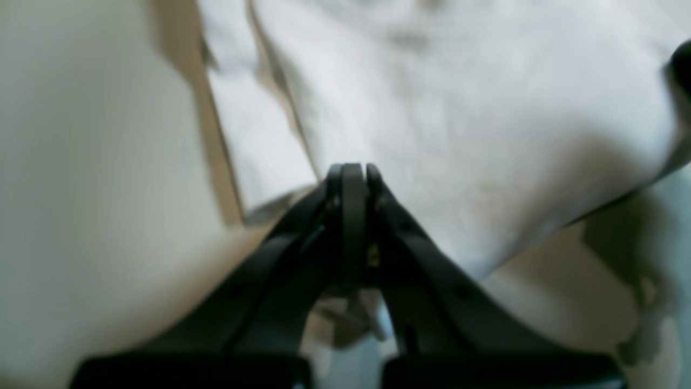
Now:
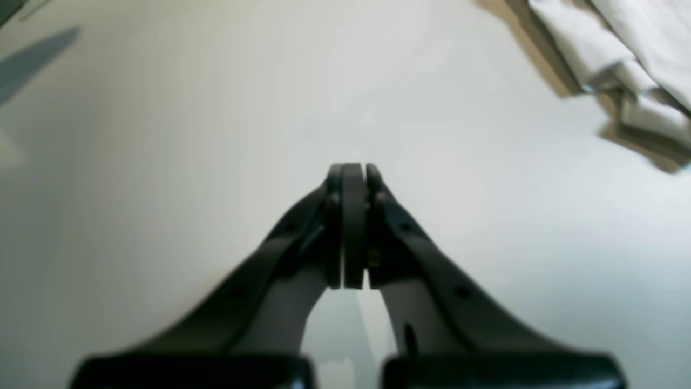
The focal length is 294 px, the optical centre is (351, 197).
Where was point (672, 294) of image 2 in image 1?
out of view
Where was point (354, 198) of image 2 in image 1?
on the gripper
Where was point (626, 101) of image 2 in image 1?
hidden
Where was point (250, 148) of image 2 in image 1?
out of view
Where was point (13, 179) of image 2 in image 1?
out of view
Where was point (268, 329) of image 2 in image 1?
on the gripper
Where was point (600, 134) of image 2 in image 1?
hidden
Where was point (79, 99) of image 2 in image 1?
out of view
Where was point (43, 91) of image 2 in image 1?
out of view
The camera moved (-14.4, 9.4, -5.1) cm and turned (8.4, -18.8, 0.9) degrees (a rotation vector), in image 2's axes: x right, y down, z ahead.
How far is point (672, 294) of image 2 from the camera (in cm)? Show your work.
In image 1: out of view, so can't triangulate
Estimated depth ~ 13.6 cm
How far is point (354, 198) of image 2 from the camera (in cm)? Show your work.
In image 1: it moves with the camera, so can't triangulate
Estimated depth ~ 10.0 cm
